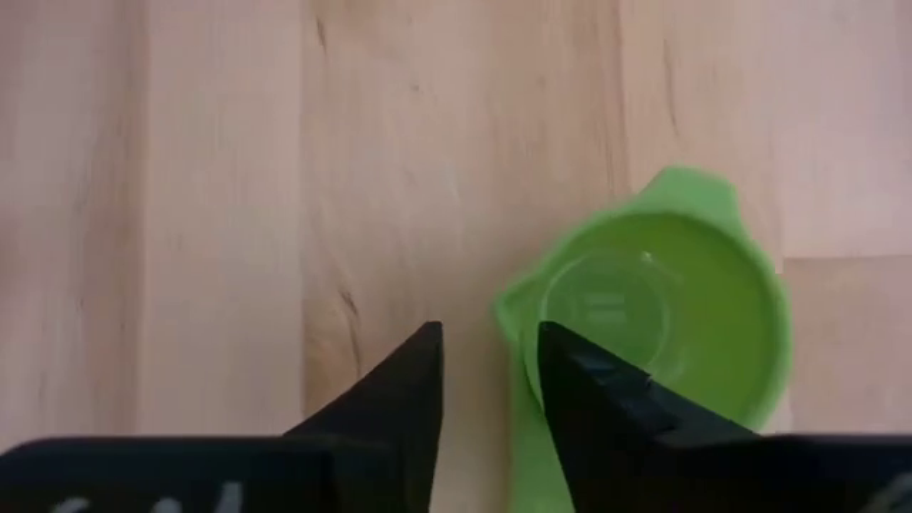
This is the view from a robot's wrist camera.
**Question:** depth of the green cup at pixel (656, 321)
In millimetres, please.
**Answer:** 121 millimeters

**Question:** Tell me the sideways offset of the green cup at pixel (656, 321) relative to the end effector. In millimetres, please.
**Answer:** 43 millimeters to the right

